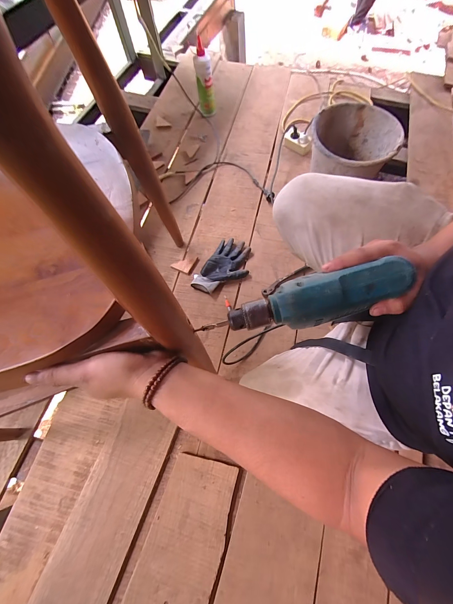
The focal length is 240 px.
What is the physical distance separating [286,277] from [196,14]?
6.772ft

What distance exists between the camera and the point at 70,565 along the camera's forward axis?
49.4 centimetres

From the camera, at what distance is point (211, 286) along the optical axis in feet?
2.465

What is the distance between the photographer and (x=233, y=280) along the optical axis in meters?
0.769

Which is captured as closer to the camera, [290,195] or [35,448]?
[290,195]

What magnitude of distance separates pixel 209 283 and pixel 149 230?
31.3cm

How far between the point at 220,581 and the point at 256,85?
5.619 ft

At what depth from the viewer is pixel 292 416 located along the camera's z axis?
0.241m

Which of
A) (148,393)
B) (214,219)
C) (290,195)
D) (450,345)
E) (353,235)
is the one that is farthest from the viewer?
(214,219)

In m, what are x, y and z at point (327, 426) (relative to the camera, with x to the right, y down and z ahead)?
(0.109, 0.134, 0.240)

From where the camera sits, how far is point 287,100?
1132 millimetres

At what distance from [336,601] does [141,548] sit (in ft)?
1.350

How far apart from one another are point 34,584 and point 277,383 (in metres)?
0.639

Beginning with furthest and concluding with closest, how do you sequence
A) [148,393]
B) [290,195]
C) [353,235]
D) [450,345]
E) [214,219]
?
[214,219] → [290,195] → [353,235] → [148,393] → [450,345]

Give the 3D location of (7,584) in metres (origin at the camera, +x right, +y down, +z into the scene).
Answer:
(-0.441, 0.579, 0.498)

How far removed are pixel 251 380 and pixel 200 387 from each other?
0.989ft

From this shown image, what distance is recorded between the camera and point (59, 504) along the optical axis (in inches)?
21.92

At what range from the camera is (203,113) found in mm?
1110

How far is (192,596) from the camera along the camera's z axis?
0.450m

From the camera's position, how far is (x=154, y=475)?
55.6 cm

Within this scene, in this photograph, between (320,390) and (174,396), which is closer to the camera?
(174,396)

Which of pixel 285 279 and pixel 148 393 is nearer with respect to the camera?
pixel 148 393

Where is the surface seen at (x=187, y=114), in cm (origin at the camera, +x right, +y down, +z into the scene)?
(-16.0, -81.6, 116.9)
